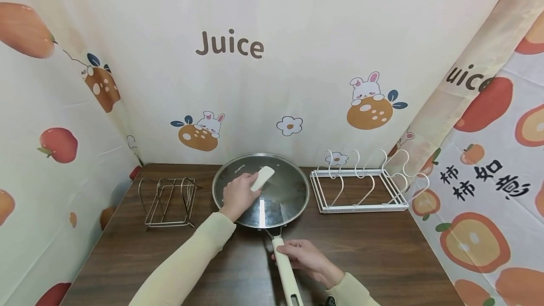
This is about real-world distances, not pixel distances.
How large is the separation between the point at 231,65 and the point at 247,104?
0.127 m

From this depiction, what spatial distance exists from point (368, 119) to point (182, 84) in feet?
1.876

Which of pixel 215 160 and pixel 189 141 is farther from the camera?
pixel 215 160

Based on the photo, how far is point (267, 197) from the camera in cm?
74.1

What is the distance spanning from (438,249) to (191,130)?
87.2cm

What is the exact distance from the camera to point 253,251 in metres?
0.577

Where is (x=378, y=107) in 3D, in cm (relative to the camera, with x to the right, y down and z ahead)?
(32.7, -15.5, 60.7)

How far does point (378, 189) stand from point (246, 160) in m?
0.522

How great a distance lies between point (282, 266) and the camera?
453 millimetres

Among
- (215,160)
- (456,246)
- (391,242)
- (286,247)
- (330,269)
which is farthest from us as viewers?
(215,160)

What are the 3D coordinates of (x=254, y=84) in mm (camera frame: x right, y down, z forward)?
(-48, -208, 536)

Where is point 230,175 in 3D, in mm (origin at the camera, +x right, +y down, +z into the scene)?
(-154, 91, 737)

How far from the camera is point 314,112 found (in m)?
0.618

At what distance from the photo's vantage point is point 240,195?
0.469 metres

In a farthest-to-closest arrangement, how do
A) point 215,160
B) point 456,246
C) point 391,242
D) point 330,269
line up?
1. point 215,160
2. point 391,242
3. point 456,246
4. point 330,269

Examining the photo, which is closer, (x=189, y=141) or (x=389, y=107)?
(x=389, y=107)

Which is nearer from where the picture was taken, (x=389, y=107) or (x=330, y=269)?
(x=330, y=269)

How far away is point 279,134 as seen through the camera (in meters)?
0.676

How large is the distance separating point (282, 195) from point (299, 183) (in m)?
0.089

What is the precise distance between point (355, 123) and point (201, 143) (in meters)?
0.534

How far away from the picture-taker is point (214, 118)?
0.601 meters

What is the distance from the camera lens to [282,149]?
734 mm

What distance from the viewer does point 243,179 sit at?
504 mm
